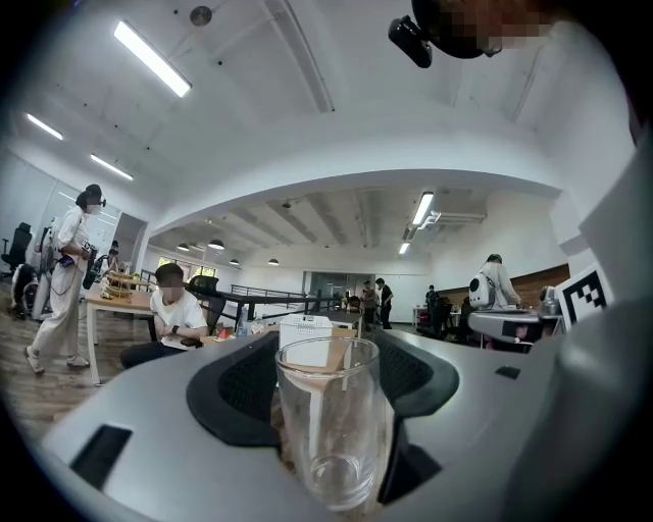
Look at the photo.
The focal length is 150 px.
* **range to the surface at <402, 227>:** 4.92 metres.
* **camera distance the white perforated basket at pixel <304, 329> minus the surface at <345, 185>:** -0.71 metres.
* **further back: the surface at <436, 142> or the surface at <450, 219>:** The surface at <450, 219>.
